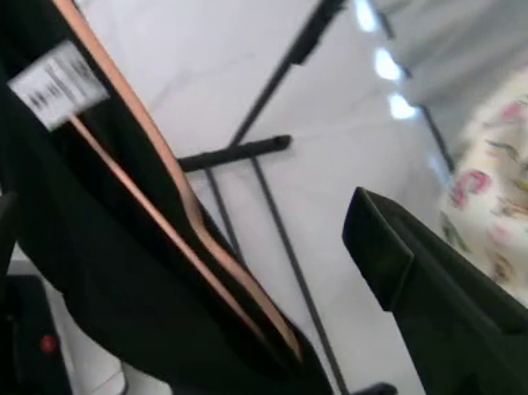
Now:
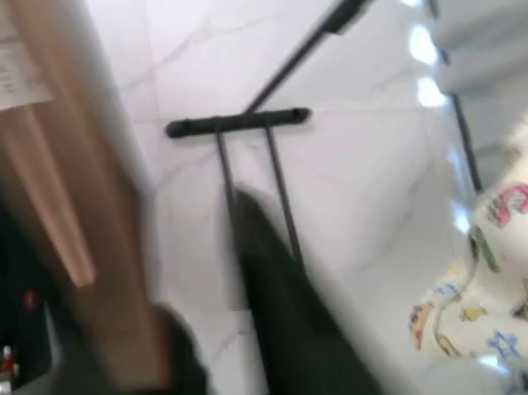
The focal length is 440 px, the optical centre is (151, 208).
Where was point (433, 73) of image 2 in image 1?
[399, 89]
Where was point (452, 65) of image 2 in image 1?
[415, 79]
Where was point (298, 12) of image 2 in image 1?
[266, 50]
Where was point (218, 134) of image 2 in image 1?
[207, 169]
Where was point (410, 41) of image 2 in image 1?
[375, 62]
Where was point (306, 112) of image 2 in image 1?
[287, 139]
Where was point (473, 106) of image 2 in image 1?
[442, 114]
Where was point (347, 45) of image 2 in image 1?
[314, 74]
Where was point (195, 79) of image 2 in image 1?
[179, 121]
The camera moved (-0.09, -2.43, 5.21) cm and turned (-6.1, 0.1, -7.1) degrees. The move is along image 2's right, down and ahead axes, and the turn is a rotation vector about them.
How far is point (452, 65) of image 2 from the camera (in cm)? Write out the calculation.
In image 1: (415, 79)
Lens distortion: small
Corrected for the turn = (415, 79) rotated by (6.1, -0.1, 7.1) degrees = (440, 62)
Disparity in x = 440 - 452 = -12 px
Pixels from centre = 440 - 151 = 289 px
Depth = (focal length * move right - pixels from centre * move ahead) / disparity = (440 * (-0.09) - 289 * 5.21) / (-12) = (-39.6 - 1505.69) / (-12) = -1545.29 / (-12) = 128.8 cm
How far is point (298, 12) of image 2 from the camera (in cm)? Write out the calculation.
In image 1: (266, 50)
Lens distortion: small
Corrected for the turn = (266, 50) rotated by (6.1, -0.1, 7.1) degrees = (293, 11)
Disparity in x = 293 - 298 = -5 px, too small to triangulate
Estimated depth ~ 132.4 cm
